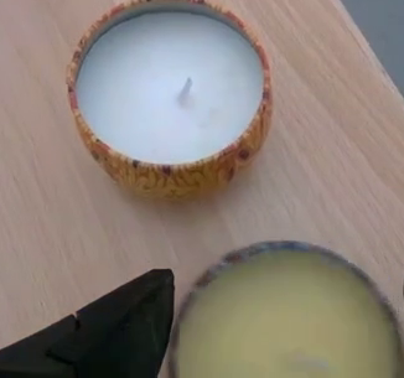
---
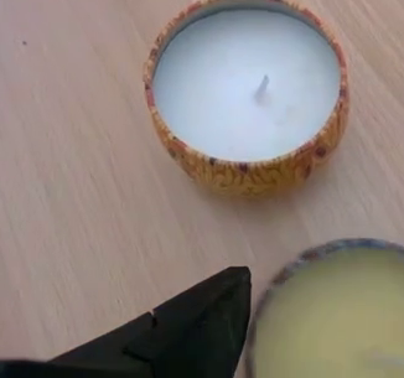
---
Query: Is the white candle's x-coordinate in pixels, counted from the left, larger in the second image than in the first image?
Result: Yes
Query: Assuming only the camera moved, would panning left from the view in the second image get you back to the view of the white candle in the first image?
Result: No
